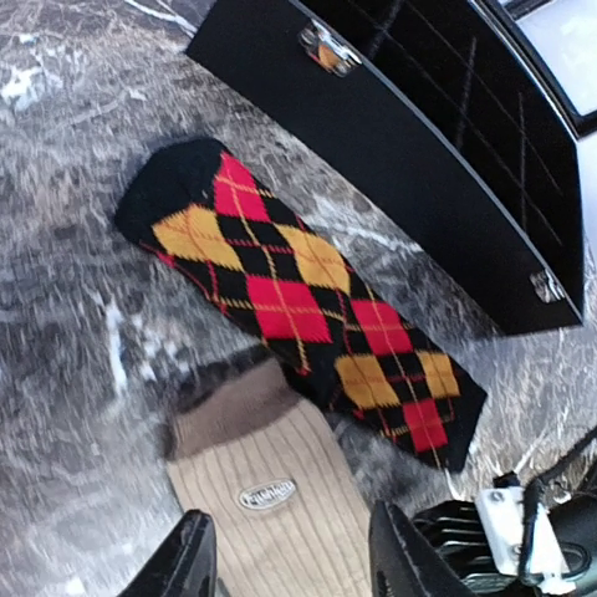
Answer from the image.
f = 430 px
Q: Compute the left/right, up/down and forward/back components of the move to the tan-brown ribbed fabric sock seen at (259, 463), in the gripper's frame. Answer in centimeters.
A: left: 1.4 / down: 6.3 / forward: 8.3
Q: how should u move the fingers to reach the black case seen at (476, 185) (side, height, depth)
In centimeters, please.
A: right: 11.1 / up: 5.6 / forward: 17.5
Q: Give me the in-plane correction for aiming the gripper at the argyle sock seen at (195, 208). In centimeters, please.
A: left: 4.6 / up: 4.5
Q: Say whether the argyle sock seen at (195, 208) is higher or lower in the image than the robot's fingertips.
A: Higher
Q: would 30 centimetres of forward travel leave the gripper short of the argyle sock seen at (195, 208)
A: No
